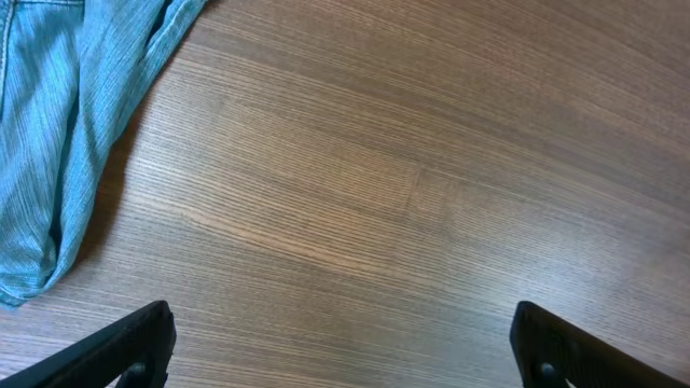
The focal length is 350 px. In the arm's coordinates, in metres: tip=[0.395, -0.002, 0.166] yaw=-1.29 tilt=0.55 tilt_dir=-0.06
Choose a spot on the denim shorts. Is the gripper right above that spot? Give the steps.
Denim shorts: pixel (65, 119)
Where the gripper would land: (297, 250)
Error right in the image ≈ -0.152 m
Error up in the image ≈ 0.087 m
Image right, in the arm's axes = (cos(yaw), sin(yaw)) = (cos(-1.29), sin(-1.29)) = (0.277, -0.961)
Image up, in the arm's axes = (-sin(yaw), cos(yaw)) = (0.961, 0.277)
Move = error right * image right + error up * image up = -0.152 * (0.277, -0.961) + 0.087 * (0.961, 0.277) = (0.042, 0.170) m
New position = tip + move = (0.395, -0.002) + (0.042, 0.170) = (0.437, 0.168) m
Length of the move = sqrt(0.042^2 + 0.170^2) = 0.175 m
Lined up (within 0.02 m)? 0.175 >= 0.02, so no
